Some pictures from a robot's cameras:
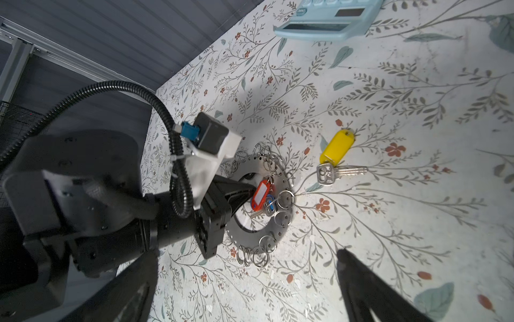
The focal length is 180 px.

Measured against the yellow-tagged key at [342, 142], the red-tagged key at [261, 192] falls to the left in the image.
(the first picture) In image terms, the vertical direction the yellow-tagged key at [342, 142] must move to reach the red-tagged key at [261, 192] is down.
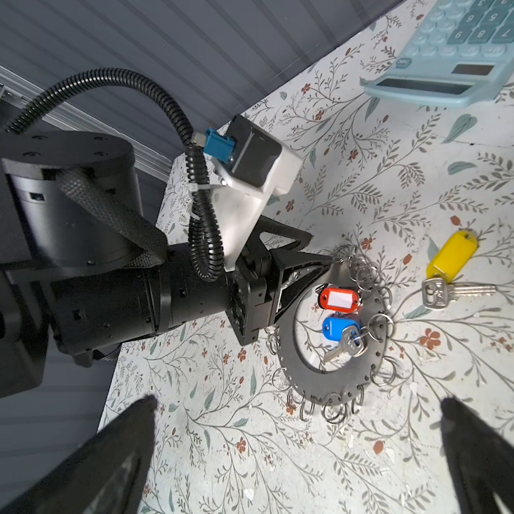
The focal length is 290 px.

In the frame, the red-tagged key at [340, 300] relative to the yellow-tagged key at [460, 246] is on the left.
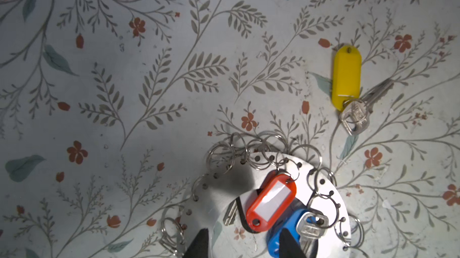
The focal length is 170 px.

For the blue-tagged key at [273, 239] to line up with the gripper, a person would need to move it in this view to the left.
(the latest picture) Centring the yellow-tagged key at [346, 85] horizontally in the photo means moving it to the left.
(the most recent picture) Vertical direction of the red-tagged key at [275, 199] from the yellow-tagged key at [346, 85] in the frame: down
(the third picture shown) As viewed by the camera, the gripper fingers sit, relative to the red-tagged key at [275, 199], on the left.
